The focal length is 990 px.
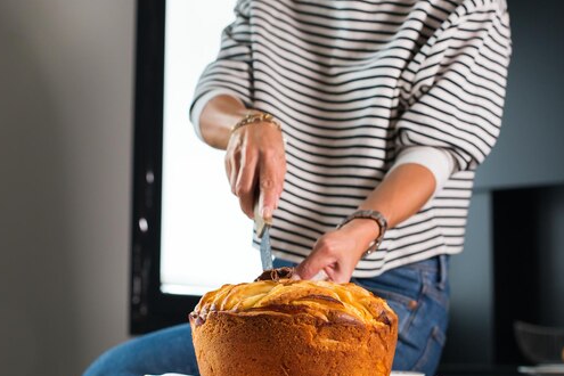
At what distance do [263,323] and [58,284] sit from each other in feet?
5.52

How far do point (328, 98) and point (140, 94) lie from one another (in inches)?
47.2

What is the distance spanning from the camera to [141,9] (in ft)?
8.66

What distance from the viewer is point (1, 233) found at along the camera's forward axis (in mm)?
2193

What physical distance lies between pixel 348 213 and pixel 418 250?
0.11 meters

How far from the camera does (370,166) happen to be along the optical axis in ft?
4.59

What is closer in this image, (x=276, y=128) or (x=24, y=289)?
(x=276, y=128)

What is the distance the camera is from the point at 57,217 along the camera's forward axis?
2.35 m

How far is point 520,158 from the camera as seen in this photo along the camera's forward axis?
3.43 metres

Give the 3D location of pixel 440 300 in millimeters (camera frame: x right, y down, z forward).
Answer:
(224, 159, 1391)

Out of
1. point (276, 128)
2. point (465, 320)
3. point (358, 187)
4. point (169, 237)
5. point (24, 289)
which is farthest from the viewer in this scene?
point (465, 320)

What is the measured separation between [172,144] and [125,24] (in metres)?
0.36

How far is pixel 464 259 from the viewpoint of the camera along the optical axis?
362cm

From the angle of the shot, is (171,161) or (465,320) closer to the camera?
(171,161)

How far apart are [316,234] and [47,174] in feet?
3.55

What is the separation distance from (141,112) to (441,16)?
52.8 inches

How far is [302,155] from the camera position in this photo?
1.46 meters

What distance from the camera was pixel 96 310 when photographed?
8.05 feet

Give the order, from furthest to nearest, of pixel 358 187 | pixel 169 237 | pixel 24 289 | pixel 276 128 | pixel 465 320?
1. pixel 465 320
2. pixel 169 237
3. pixel 24 289
4. pixel 358 187
5. pixel 276 128

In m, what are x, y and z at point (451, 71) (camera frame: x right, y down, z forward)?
(0.23, -0.16, 1.35)

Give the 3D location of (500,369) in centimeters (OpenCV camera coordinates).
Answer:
(75, 62, 338)

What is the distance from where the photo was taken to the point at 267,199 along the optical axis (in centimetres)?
112

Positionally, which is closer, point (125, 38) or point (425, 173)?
point (425, 173)
